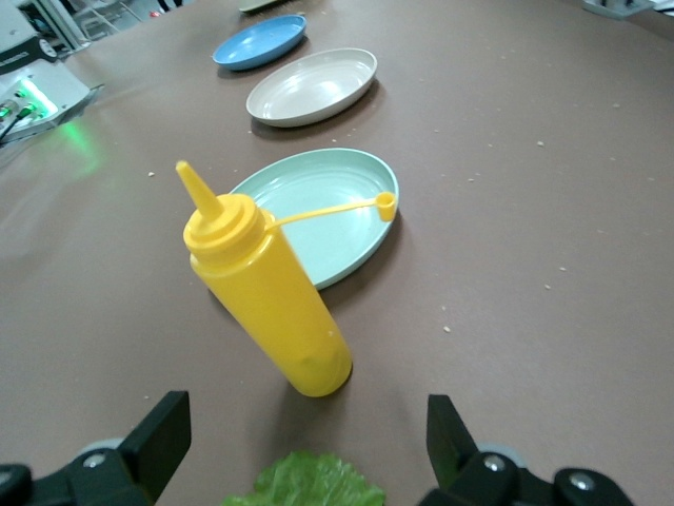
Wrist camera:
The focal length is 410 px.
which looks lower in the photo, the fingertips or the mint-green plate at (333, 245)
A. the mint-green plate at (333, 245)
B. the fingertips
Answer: B. the fingertips
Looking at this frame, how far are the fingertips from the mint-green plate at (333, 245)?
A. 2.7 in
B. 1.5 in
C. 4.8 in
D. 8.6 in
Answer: D. 8.6 in
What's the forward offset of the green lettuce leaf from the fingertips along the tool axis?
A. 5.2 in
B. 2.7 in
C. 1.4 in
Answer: B. 2.7 in
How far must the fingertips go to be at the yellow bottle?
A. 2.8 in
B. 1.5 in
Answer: A. 2.8 in
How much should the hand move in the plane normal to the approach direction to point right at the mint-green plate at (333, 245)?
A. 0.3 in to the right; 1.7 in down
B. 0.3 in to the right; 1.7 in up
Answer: B. 0.3 in to the right; 1.7 in up
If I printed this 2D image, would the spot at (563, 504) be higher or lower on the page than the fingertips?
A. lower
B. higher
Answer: A. lower
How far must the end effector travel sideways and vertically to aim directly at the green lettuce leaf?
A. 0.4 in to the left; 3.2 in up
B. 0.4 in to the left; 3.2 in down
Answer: B. 0.4 in to the left; 3.2 in down
